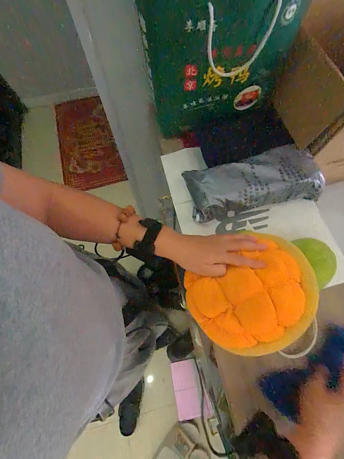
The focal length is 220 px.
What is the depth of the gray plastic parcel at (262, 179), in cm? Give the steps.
Edges: (190, 195), (320, 169)
Physical span ~ 29.3 cm
Span in the image = sqrt((320 - 190)**2 + (195 - 169)**2) = 133 px
Distance = focal length * physical span / span in the image = 220 * 29.3 / 133 = 48.5 cm
